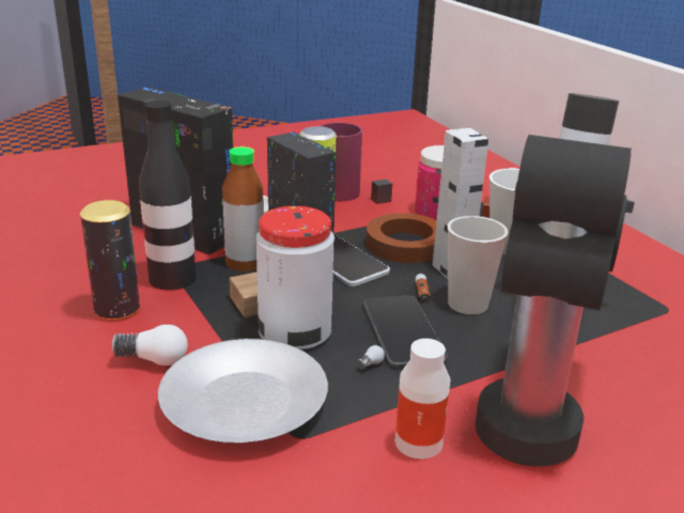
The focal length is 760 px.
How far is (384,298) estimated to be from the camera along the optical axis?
0.94 meters

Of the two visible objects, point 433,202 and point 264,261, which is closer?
point 264,261

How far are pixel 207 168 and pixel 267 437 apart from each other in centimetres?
42.8

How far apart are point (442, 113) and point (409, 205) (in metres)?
0.52

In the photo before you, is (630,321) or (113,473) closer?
(113,473)

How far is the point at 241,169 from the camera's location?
0.96 m

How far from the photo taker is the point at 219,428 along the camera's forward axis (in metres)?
0.73

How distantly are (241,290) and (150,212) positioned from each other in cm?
14.4

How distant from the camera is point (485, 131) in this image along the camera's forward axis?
1.55 m

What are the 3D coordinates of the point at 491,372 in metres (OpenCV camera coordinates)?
(0.163, 0.127, 0.826)

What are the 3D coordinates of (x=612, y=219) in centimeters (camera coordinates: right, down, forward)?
(21.3, -2.9, 59.3)

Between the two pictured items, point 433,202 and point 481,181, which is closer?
point 481,181

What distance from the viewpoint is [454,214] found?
96.3cm

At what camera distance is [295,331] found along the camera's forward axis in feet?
2.73

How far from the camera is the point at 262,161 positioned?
1.38 metres

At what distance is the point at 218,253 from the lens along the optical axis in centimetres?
105.6

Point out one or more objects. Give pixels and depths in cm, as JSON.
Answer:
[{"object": "bottle", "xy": [242, 210], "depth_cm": 97.1}, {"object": "bulb", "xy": [371, 357], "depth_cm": 81.9}, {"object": "jar", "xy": [295, 276], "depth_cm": 80.1}]

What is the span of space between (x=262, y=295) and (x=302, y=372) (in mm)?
99
